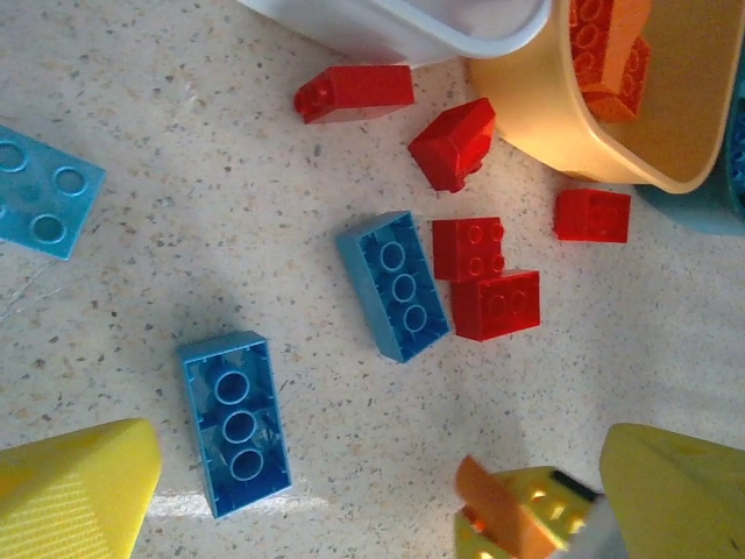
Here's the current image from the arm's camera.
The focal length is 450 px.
Q: Looking through the back of a transparency of this image, is the orange lego at <611, 107> on the left or right of the light blue lego at <50, 189>?
A: Left.
Q: The orange lego at <611, 107> should sit in the middle of the final image. Adding canvas is not allowed, only trimming: which side, left or right?
A: Left.
Q: A rangefinder aimed at the light blue lego at <50, 189> accidentally measured the orange lego at <611, 107> instead. Is the resulting reading for the light blue lego at <50, 189> too high or too low?
A: Too high.
Q: If the camera were focused on the orange lego at <611, 107>, would switching to the light blue lego at <50, 189> mean focusing farther away?
A: No.
Q: Ignoring the half of the frame that the light blue lego at <50, 189> is missing from, which half remains to look at, right or left?
A: Left.
